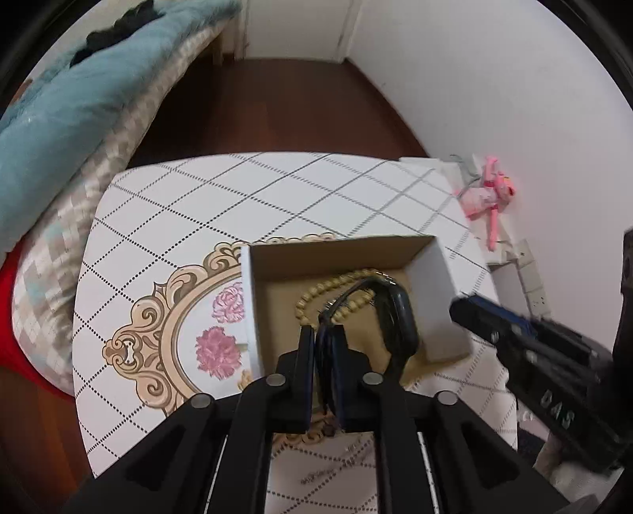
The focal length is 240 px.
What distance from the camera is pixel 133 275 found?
0.20 meters

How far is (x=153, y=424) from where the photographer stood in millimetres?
151

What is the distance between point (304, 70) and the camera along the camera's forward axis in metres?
1.35

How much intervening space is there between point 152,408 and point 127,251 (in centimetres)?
16.9

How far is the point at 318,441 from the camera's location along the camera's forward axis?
18.0 centimetres

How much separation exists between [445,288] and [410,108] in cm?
123.6

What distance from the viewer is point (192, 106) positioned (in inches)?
38.19

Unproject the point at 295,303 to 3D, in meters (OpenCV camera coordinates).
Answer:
(-0.021, 0.032, 0.226)

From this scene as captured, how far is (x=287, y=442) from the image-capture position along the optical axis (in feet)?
0.57

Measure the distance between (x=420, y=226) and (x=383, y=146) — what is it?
969 millimetres

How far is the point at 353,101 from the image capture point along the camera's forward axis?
1.23 metres

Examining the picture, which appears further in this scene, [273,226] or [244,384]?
[273,226]

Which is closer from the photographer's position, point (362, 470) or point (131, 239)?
point (362, 470)

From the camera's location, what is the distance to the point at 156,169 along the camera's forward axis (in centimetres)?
26.0

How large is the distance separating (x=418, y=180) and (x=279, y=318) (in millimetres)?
294

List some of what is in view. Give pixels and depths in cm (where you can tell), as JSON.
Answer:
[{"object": "pink plush toy", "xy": [491, 190], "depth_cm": 61.0}, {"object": "table", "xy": [277, 190], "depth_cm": 27.9}, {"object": "blue blanket", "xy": [79, 99]}, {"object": "open cardboard box", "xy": [437, 277], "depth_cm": 21.1}, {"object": "dark smartwatch", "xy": [400, 316], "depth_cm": 9.6}, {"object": "tan bead bracelet", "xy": [336, 285]}]

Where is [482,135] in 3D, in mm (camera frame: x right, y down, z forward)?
(605, -491, 645)

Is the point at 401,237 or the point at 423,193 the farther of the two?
the point at 423,193
